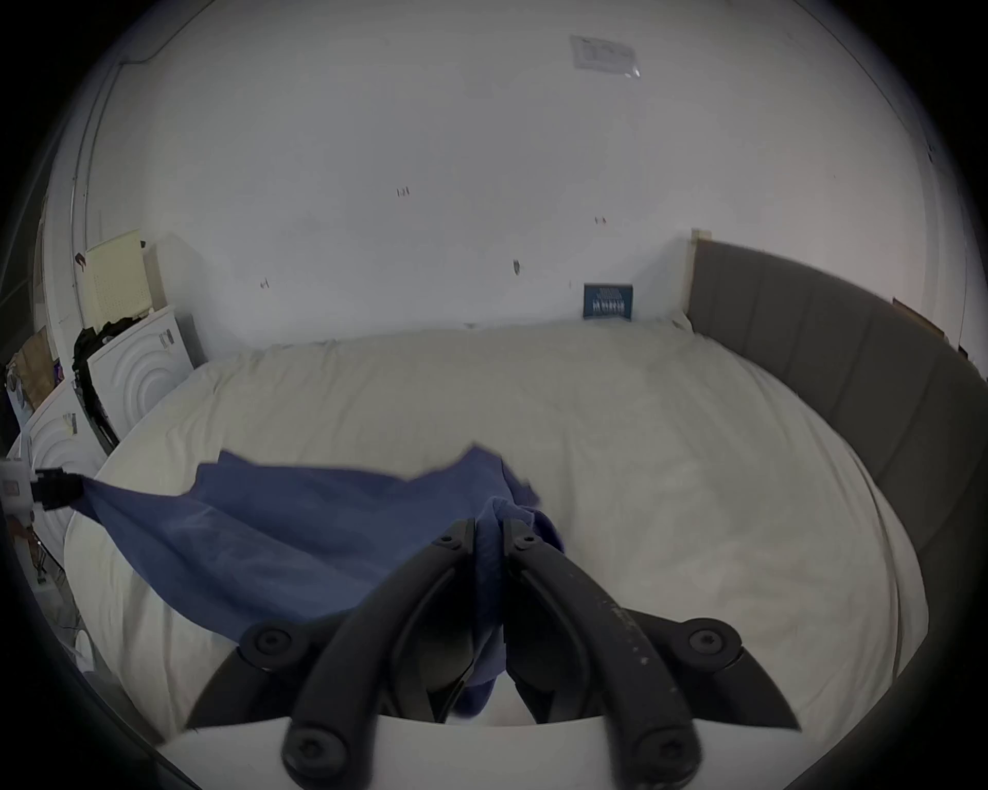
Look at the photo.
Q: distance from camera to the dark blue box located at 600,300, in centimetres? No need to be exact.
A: 91 cm
